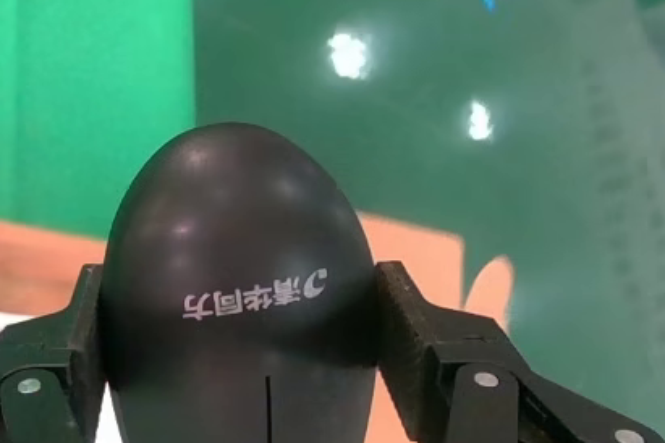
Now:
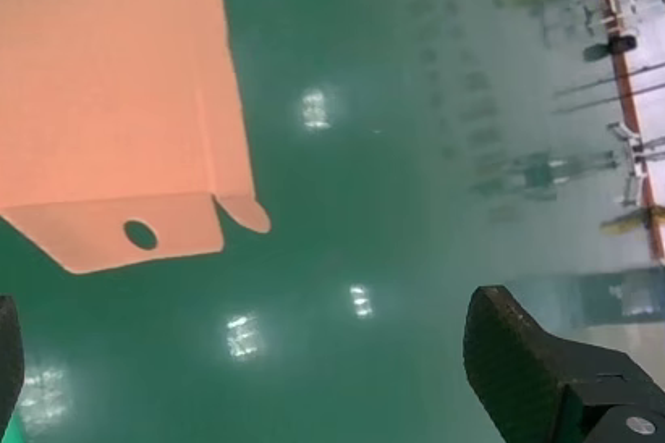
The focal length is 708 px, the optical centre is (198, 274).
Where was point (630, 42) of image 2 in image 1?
out of view
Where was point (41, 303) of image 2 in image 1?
out of view
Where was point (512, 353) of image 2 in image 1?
on the gripper
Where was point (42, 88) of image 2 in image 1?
out of view
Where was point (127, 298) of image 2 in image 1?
out of view
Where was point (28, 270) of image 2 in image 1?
out of view
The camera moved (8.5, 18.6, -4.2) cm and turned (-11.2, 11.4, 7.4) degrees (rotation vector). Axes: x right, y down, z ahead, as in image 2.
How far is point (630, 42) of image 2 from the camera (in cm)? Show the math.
Same point in image 1: out of view, so can't triangulate
Depth ≈ 447.4 cm
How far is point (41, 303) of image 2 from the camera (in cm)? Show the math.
Same point in image 1: out of view, so can't triangulate
Depth ≈ 46.9 cm
